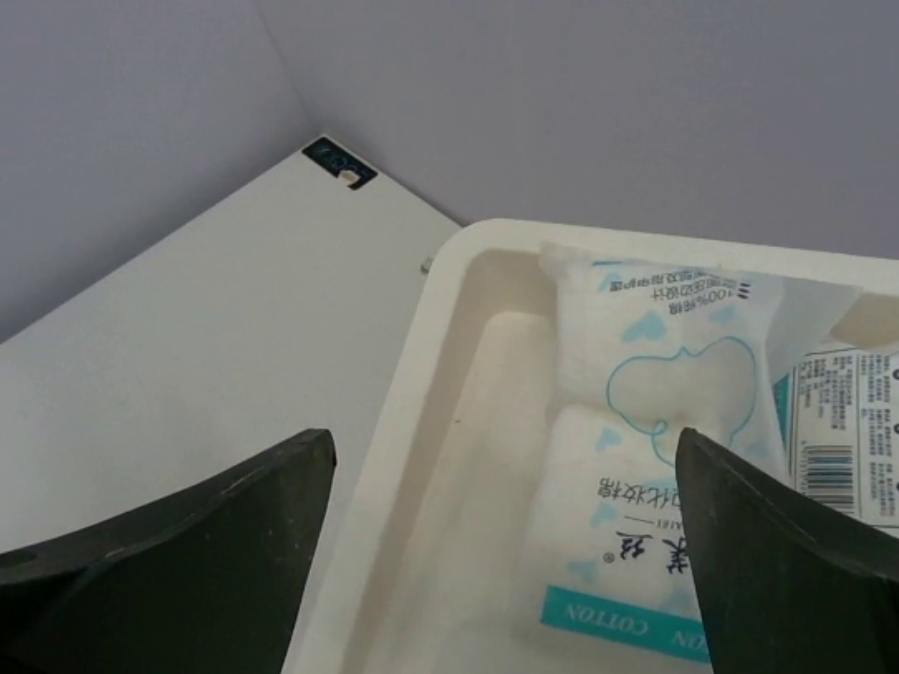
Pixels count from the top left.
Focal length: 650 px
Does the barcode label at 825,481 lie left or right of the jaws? right
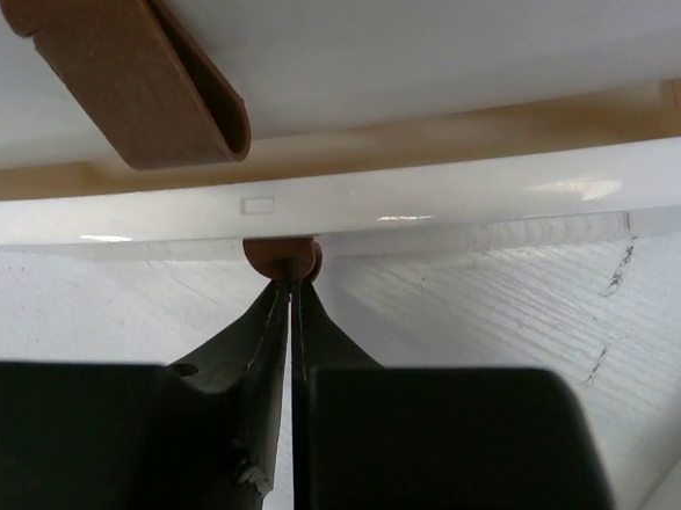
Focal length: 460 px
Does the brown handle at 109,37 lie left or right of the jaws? left
